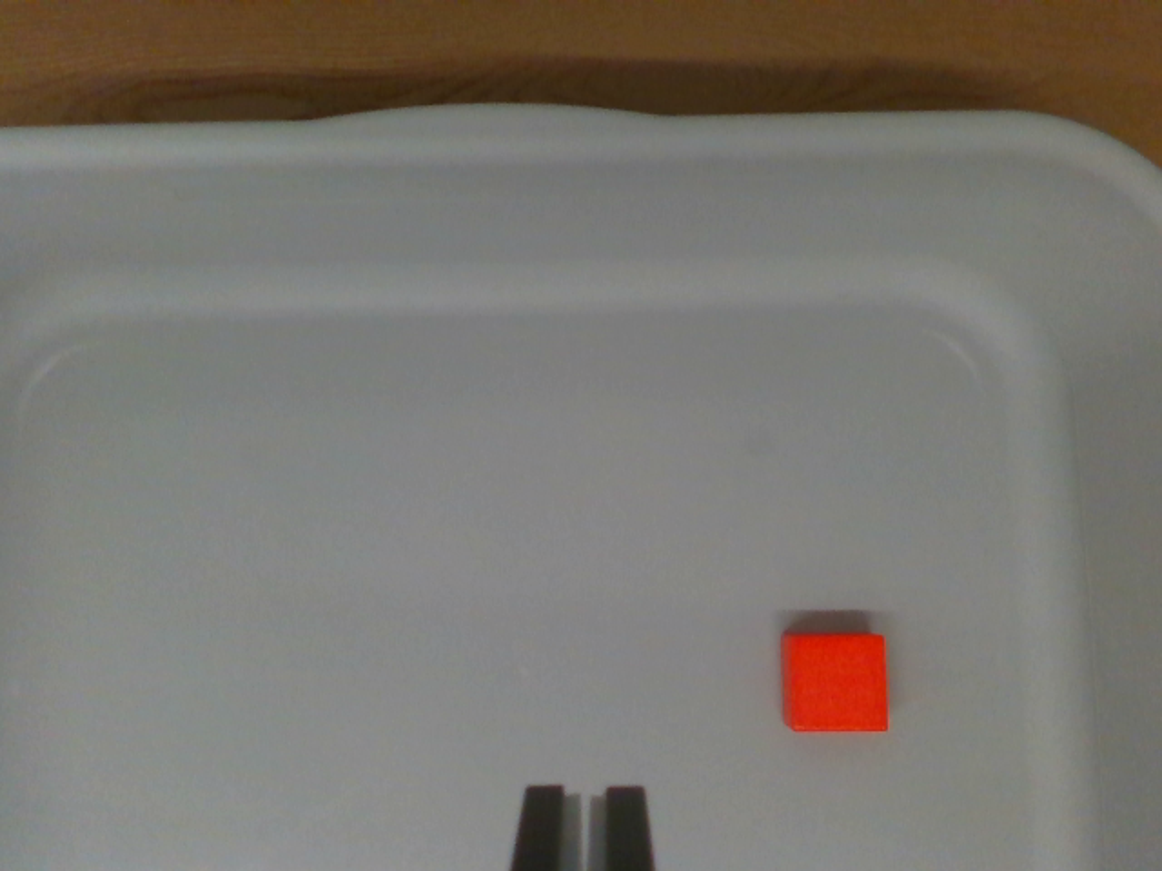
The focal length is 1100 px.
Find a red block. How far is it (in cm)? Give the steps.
Location: (832, 672)
Edges: (783, 682), (886, 682)
Apparent span = 886 − 783 = 103 px
Real span ≈ 4.8 cm
Depth = focal length × real span ÷ apparent span = 1100 × 4.8 ÷ 103 = 51.3 cm
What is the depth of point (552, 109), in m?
0.438
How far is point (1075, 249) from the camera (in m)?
0.490
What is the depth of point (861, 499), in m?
0.545
